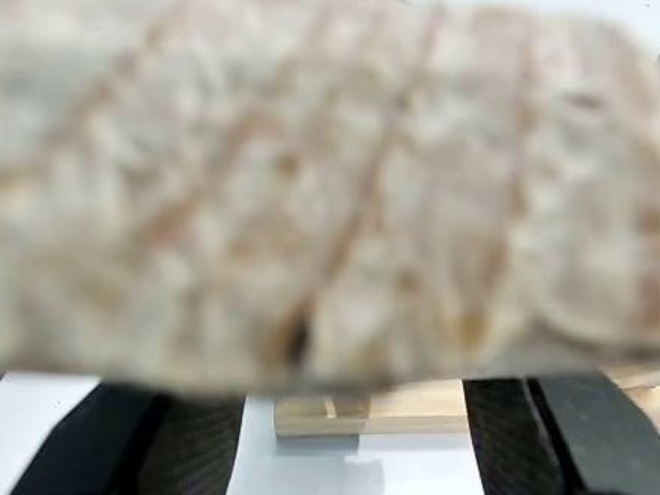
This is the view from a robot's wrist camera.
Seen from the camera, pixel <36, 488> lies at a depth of 5.5 cm.
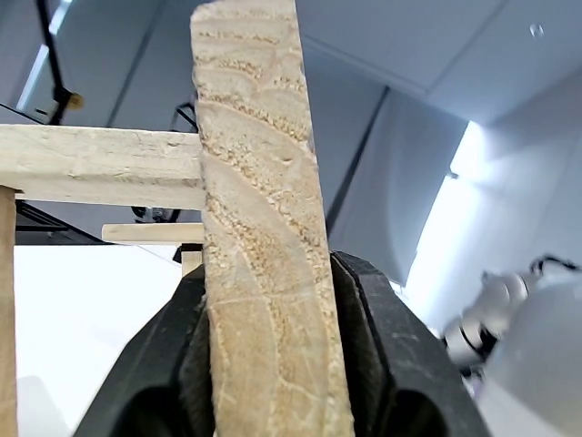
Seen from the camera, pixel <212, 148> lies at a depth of 6.9 cm.
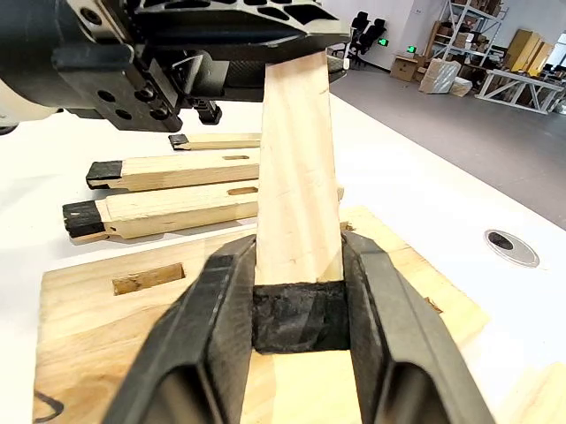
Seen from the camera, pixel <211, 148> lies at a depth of 36.7 cm.
